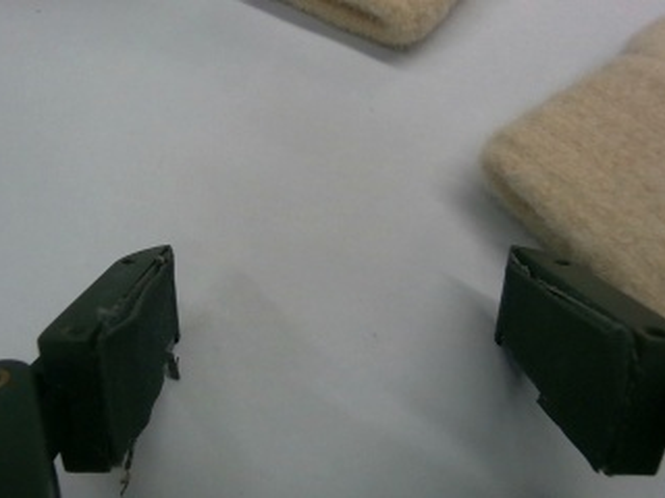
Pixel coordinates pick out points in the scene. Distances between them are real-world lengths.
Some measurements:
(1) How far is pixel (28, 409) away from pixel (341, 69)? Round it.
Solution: Measured point to point, pixel (28, 409) and pixel (341, 69) are 5 inches apart.
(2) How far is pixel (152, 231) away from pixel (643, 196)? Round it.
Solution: Measured point to point, pixel (152, 231) and pixel (643, 196) are 5 inches apart.
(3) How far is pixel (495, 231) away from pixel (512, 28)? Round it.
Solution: Measured point to point, pixel (495, 231) and pixel (512, 28) are 3 inches apart.
